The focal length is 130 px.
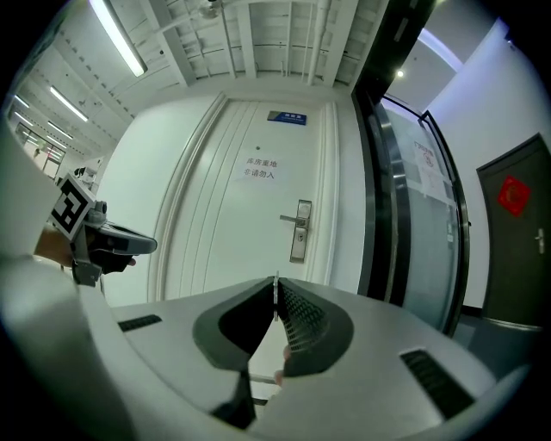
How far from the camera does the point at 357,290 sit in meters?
0.586

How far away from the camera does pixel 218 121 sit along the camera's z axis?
90.0 cm

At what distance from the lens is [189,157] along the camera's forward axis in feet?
2.545

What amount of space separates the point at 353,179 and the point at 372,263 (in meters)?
0.499

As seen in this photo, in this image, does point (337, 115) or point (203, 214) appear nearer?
point (203, 214)

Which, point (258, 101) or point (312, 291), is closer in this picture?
point (312, 291)

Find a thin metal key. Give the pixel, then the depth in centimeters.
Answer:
[275,289], 9.9 centimeters

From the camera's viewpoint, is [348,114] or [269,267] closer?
[269,267]

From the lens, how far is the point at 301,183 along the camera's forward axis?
0.753 m

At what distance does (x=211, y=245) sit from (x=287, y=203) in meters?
0.489

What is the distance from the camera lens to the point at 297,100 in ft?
3.010

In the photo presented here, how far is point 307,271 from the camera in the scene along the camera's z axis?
618mm

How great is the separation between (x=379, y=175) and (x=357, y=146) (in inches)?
11.88

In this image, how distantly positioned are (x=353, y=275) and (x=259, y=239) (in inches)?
21.24

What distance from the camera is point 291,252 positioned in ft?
2.168

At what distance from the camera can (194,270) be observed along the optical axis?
637 mm

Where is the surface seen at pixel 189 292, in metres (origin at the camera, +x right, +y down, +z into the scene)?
(-0.499, 0.430, 0.606)

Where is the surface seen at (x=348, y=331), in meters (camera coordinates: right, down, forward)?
(0.032, 0.051, 0.043)
